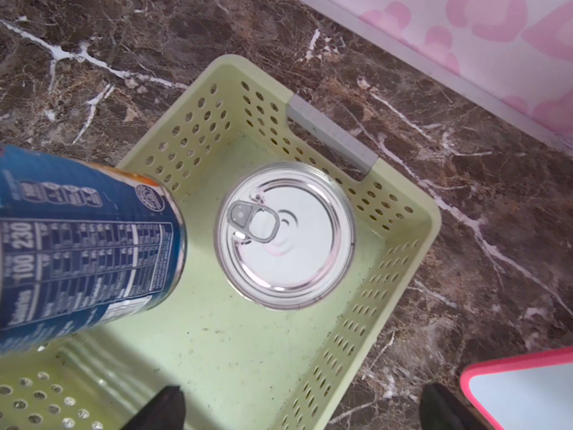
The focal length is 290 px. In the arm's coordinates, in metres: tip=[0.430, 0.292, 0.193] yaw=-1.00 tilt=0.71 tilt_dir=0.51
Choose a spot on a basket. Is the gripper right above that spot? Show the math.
Basket: pixel (264, 367)
Going straight down, the gripper lands at: (289, 347)
Offset right in the image: about -0.023 m
Offset up in the image: about -0.017 m
Image right, in the arm's axes = (cos(yaw), sin(yaw)) = (cos(-1.00), sin(-1.00)) = (0.540, -0.841)
Image up, in the arm's axes = (-sin(yaw), cos(yaw)) = (0.841, 0.540)
Move = offset right * image right + offset up * image up = -0.023 * (0.540, -0.841) + (-0.017) * (0.841, 0.540) = (-0.027, 0.010) m
New position = tip + move = (0.430, 0.292) + (-0.027, 0.010) = (0.403, 0.302) m
Length of the move = sqrt((-0.027)^2 + 0.010^2) = 0.029 m
Lined up (within 0.02 m)? 0.029 >= 0.02, so no
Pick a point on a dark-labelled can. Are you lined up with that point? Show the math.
Dark-labelled can: pixel (43, 243)
Going straight down, the gripper lands at: (289, 347)
Offset right in the image: about -0.081 m
Offset up in the image: about 0.045 m
Image right, in the arm's axes = (cos(yaw), sin(yaw)) = (cos(-1.00), sin(-1.00)) = (0.540, -0.841)
Image up, in the arm's axes = (-sin(yaw), cos(yaw)) = (0.841, 0.540)
Move = offset right * image right + offset up * image up = -0.081 * (0.540, -0.841) + 0.045 * (0.841, 0.540) = (-0.006, 0.092) m
New position = tip + move = (0.430, 0.292) + (-0.006, 0.092) = (0.424, 0.384) m
Length of the move = sqrt((-0.006)^2 + 0.092^2) = 0.092 m
Lined up (within 0.02 m)? 0.092 >= 0.02, so no
